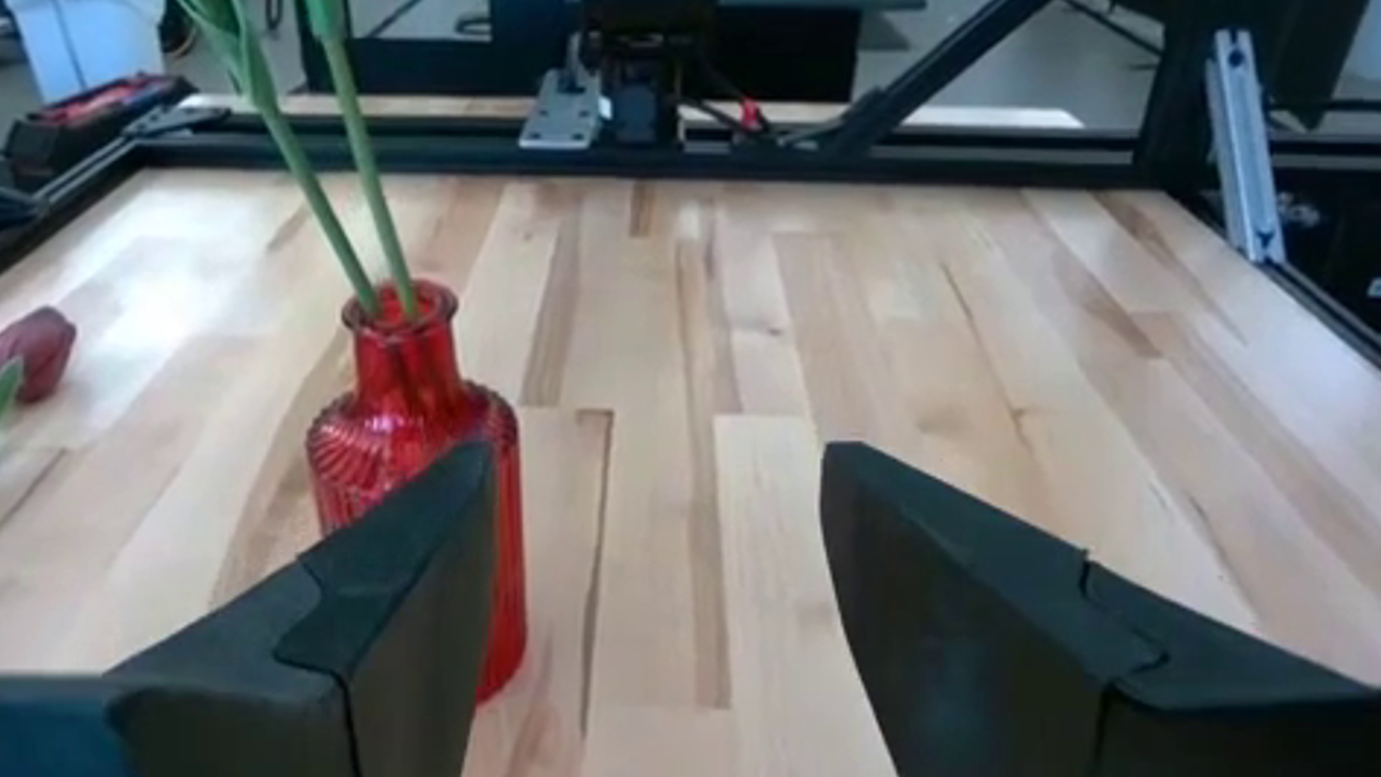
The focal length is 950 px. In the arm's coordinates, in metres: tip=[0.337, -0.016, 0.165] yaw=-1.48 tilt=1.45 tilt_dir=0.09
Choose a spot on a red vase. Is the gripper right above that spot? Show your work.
Red vase: at (410, 410)
Going straight down, the gripper lands: below the picture
Offset right in the picture ≈ -0.054 m
Offset up in the picture ≈ 0.123 m
Picture right, in the arm's axes = (cos(yaw), sin(yaw)) = (cos(-1.48), sin(-1.48)) = (0.091, -0.996)
Picture up, in the arm's axes = (-sin(yaw), cos(yaw)) = (0.996, 0.091)
Move = offset right × picture right + offset up × picture up = -0.054 × (0.091, -0.996) + 0.123 × (0.996, 0.091) = (0.118, 0.065) m
New position = tip + move = (0.337, -0.016) + (0.118, 0.065) = (0.455, 0.049) m
Distance to move = √(0.118² + 0.065²) = 0.135 m
Lined up (within 0.02 m)? 0.135 ≥ 0.02, so no
